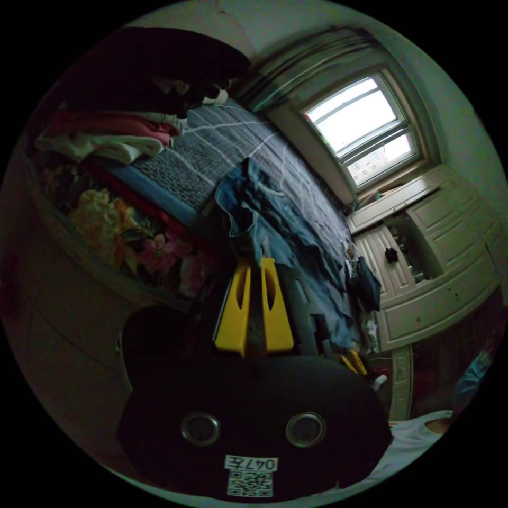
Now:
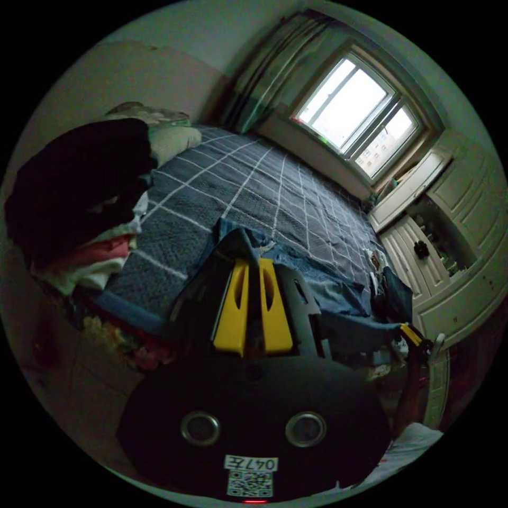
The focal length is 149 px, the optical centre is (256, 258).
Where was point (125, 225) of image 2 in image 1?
[177, 119]
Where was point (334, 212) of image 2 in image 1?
[320, 204]
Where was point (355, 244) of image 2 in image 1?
[335, 234]
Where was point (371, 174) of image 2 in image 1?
[357, 183]
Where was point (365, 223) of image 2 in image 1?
[343, 224]
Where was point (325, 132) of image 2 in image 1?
[327, 134]
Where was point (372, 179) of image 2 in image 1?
[358, 187]
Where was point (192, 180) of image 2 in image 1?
[217, 127]
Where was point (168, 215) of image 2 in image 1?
[199, 140]
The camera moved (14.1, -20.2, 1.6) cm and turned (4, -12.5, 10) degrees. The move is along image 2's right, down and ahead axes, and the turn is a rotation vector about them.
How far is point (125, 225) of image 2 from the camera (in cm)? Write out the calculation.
Same point in image 1: (177, 119)
Lens distortion: too large to triangulate
Depth: about 28.2 cm
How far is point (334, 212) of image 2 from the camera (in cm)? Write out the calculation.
Same point in image 1: (320, 204)
Lens distortion: too large to triangulate
Depth: about 145.5 cm
